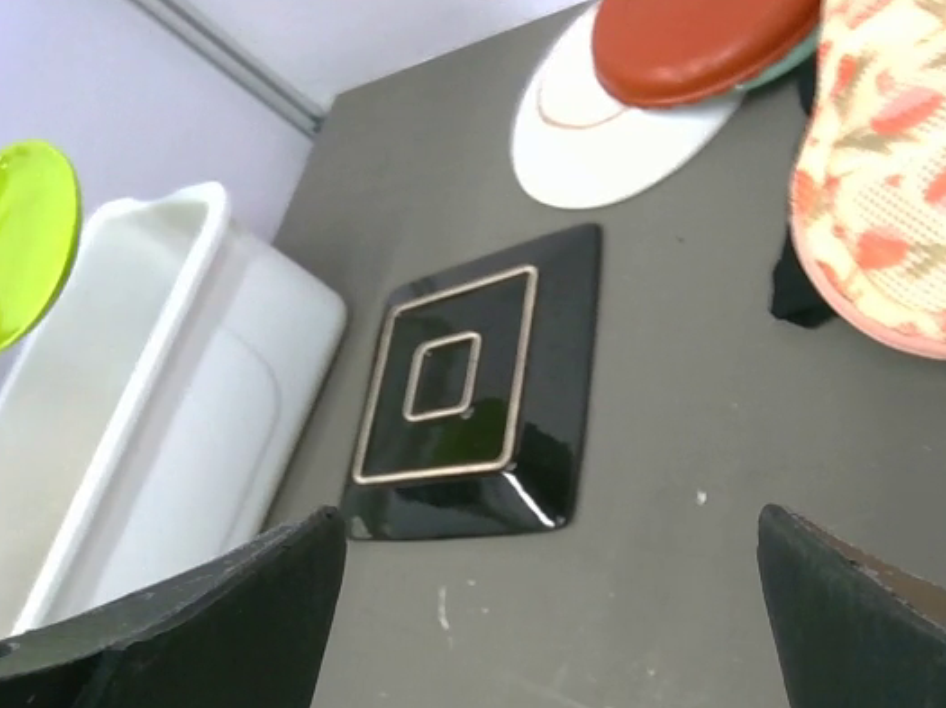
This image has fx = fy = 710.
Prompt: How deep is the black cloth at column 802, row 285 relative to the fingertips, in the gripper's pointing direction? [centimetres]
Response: 19.6

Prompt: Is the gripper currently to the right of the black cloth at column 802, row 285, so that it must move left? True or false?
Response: False

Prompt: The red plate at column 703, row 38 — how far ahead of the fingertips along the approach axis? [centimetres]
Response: 36.7

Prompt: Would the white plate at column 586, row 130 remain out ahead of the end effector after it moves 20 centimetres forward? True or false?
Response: True

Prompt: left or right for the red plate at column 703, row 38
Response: right

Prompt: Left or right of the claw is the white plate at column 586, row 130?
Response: right

